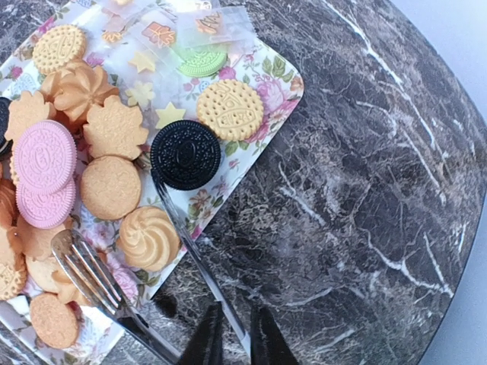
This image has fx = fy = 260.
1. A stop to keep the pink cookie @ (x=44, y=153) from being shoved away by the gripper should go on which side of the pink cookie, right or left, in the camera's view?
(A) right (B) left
(B) left
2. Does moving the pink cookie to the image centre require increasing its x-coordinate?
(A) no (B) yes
(B) yes
